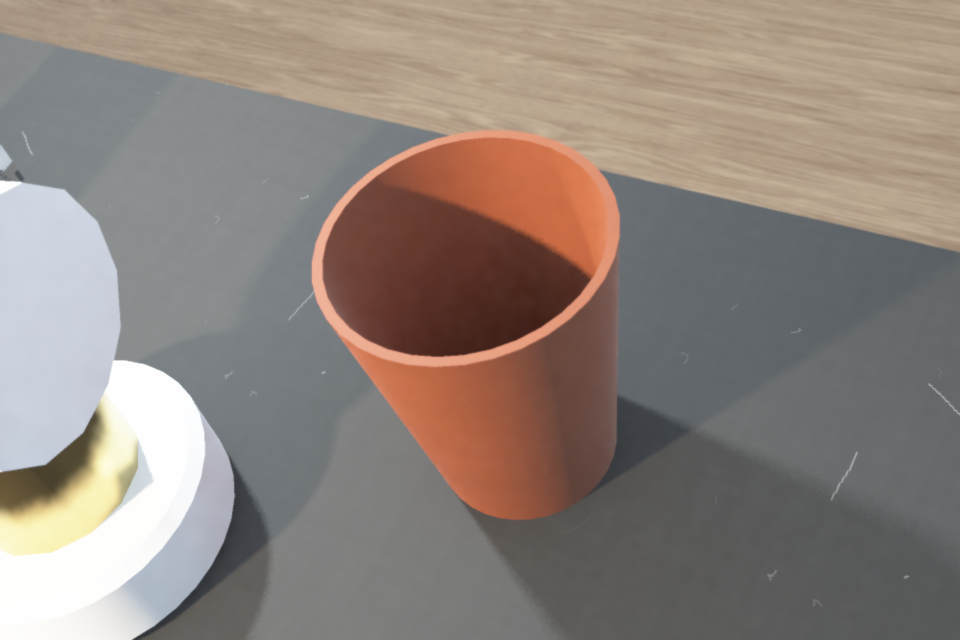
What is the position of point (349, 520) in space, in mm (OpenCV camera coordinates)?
(-43, 67, 402)

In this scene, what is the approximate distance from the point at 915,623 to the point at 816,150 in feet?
4.77

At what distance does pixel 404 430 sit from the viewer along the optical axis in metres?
0.42

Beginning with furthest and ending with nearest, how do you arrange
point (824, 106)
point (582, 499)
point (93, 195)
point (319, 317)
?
point (824, 106) > point (93, 195) > point (319, 317) > point (582, 499)

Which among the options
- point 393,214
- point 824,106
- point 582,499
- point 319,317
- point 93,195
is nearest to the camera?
point 393,214

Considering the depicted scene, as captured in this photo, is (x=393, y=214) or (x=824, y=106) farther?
(x=824, y=106)

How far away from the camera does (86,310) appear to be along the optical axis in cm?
33.7

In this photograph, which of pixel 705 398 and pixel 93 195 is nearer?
pixel 705 398

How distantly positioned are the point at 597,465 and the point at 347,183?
0.19m

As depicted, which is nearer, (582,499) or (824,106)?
(582,499)

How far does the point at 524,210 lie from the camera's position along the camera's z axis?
370 mm

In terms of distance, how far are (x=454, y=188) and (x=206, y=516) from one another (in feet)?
0.44

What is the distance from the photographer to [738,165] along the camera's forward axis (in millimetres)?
1726

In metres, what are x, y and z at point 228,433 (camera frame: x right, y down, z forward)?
(-0.091, 0.041, 0.436)

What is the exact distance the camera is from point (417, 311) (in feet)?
1.27

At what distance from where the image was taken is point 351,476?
1.355 ft

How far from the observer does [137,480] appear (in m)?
0.39

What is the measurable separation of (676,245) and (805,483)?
4.33 inches

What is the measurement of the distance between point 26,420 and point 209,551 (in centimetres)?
9.7

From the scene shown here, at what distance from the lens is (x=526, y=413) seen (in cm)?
33.0

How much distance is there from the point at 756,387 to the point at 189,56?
1937mm

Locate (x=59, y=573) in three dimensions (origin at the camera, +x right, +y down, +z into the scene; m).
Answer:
(-0.129, 0.077, 0.370)

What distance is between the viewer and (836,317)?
413mm
